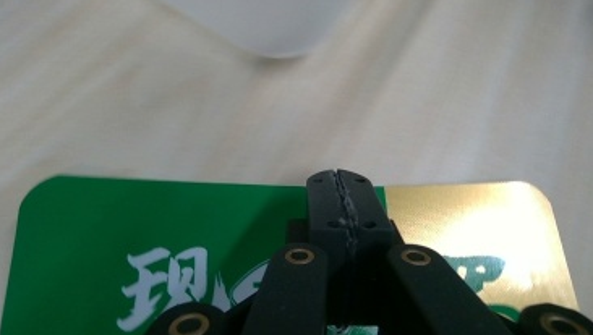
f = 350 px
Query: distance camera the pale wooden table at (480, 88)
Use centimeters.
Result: ~14.2 centimeters
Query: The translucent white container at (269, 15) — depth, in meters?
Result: ~0.138 meters
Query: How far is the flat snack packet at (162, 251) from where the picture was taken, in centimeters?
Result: ~10.3 centimeters
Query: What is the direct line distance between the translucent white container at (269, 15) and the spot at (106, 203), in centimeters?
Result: ~9.0 centimeters
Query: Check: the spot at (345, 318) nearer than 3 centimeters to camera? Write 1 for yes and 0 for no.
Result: 0
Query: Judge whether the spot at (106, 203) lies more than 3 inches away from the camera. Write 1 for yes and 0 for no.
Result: 1
